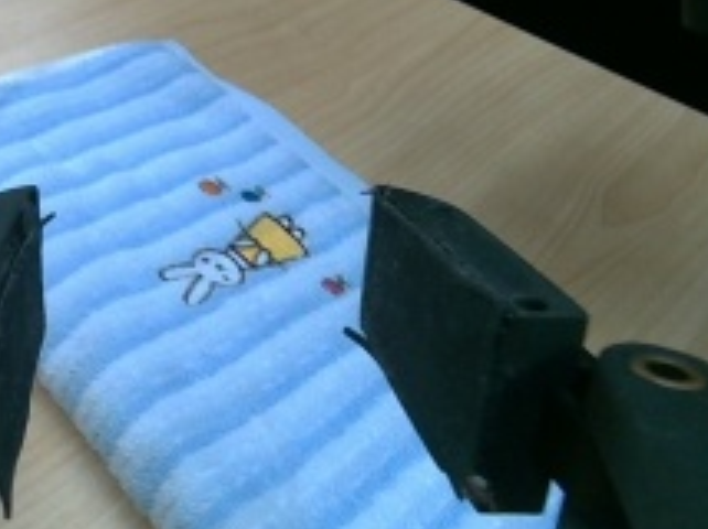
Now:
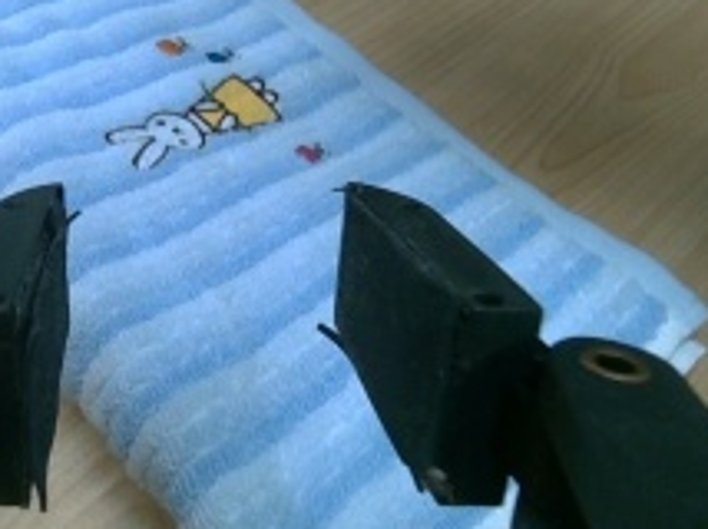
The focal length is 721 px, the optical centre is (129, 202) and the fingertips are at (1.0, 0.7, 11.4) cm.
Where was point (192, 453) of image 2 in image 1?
out of view
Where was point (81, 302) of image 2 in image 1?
[151, 431]
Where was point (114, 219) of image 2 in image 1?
[172, 352]
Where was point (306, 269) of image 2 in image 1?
[335, 396]
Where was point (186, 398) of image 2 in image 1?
[243, 516]
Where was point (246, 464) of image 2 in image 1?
out of view
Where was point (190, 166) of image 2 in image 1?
[232, 301]
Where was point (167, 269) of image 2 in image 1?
[219, 397]
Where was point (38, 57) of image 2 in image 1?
[97, 199]
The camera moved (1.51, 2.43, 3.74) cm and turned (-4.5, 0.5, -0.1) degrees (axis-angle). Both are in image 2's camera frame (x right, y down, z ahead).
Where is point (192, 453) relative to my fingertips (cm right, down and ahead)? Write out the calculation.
Same point in image 1: out of view, so can't triangulate
Estimated depth ≈ 14.8 cm
Right of the camera = (x - centre x) * depth / focal length = (192 - 129) * 14.8 / 721 = 1.3 cm
Down from the camera = (y - centre y) * depth / focal length = (453 - 202) * 14.8 / 721 = 5.2 cm
From the fingertips = (right, down, depth) - fingertips = (1.3, 5.2, 14.8) - (1.0, 0.7, 11.4) = (0.3, 4.5, 3.4) cm
Is that point where the fingertips would close? no
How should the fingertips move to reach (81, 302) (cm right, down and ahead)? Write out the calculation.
Same point in image 1: (151, 431)
Lens distortion: small
Corrected for the turn = (151, 431) rotated by (4.5, -0.5, 0.1) degrees = (144, 370)
Parallax in y = 370 - 302 = 68 px
Pixels from centre = 370 - 202 = 168 px
Depth = (focal length * move down - pixels from centre * move ahead) / parallax = (721 * 2.43 - 168 * 3.74) / 68 = (1752.03 - 628.32) / 68 = 1123.71 / 68 = 16.5 cm
Right of the camera = (x - centre x) * depth / focal length = (81 - 129) * 16.5 / 721 = -1.1 cm
Down from the camera = (y - centre y) * depth / focal length = (302 - 202) * 16.5 / 721 = 2.3 cm
From the fingertips = (right, down, depth) - fingertips = (-1.1, 2.3, 16.5) - (1.0, 0.7, 11.4) = (-2.1, 1.6, 5.1) cm
Is that point where the fingertips would close? no
